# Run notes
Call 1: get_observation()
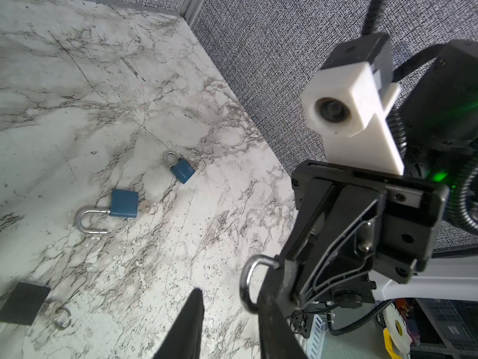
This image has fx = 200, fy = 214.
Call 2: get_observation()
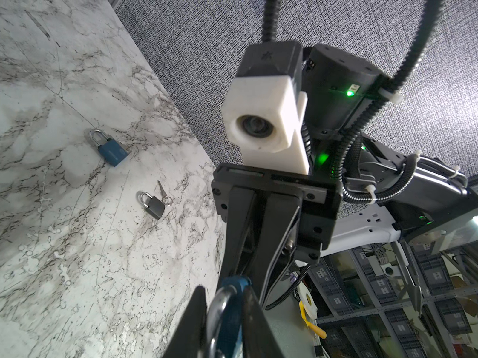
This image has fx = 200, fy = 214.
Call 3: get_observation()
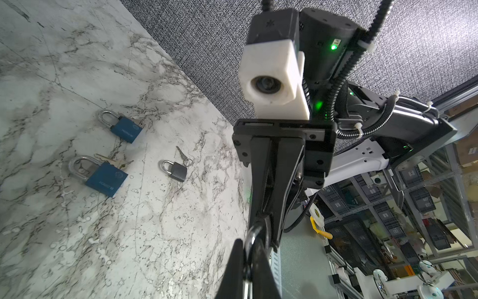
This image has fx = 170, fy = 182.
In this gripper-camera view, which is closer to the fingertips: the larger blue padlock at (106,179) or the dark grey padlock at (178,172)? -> larger blue padlock
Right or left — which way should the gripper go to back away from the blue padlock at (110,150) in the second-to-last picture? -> right
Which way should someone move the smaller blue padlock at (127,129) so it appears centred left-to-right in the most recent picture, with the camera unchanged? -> right
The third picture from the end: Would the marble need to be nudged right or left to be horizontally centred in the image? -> right
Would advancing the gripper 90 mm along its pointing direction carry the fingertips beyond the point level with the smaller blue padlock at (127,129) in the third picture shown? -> no
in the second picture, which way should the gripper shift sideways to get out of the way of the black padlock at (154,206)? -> right
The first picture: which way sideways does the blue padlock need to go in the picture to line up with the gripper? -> right
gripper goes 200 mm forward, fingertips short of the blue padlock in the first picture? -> yes
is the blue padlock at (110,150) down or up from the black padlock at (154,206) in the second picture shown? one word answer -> up
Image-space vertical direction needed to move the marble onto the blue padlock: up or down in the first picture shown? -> down
